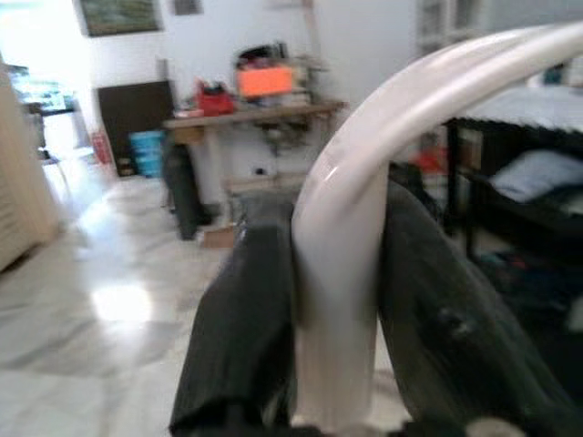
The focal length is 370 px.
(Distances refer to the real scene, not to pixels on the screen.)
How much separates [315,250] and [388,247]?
1.4cm

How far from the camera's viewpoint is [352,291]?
77 millimetres

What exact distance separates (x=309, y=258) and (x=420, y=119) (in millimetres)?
33

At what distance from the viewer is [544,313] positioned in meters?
0.919

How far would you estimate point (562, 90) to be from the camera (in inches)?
41.11

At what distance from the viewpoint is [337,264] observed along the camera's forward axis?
0.073m

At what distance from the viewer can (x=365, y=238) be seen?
7.1 centimetres

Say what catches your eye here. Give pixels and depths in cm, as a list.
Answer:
- curved dustpan handle (342, 274): 7.4 cm

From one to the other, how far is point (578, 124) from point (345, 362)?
46.97 inches

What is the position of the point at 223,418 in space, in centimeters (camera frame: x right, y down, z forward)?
(-1.2, 3.7, 6.6)

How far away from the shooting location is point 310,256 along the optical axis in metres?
0.073

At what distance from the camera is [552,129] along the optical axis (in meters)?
1.075

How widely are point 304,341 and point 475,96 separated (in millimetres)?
61

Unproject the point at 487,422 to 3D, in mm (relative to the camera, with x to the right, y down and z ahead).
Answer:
(39, 42, 73)

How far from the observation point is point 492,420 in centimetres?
7.1
